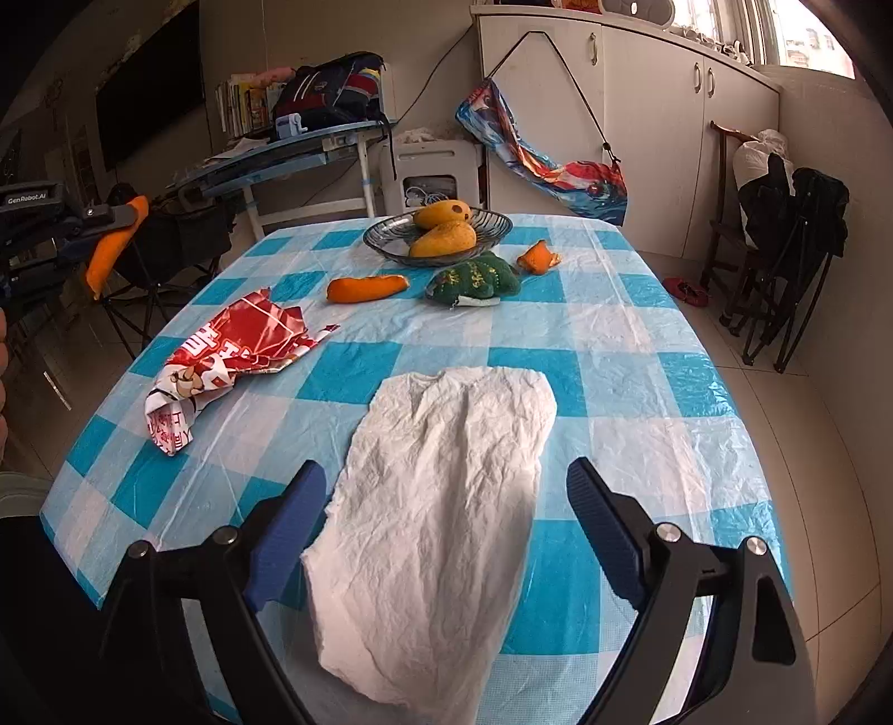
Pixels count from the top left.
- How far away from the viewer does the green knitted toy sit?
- 0.235 metres
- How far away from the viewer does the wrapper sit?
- 0.185 metres
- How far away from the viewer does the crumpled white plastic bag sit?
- 0.133 metres
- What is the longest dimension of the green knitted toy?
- 0.067 metres
